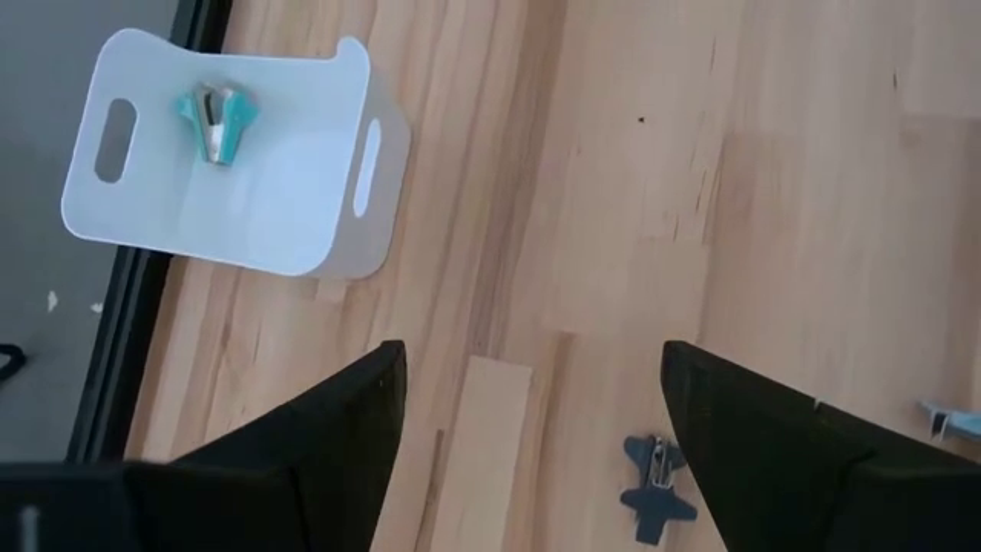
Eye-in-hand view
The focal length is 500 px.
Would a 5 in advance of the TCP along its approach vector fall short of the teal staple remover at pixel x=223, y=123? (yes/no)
yes
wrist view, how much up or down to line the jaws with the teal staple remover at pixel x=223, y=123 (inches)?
up by 1.6
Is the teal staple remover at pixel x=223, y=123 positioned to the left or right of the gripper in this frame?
left
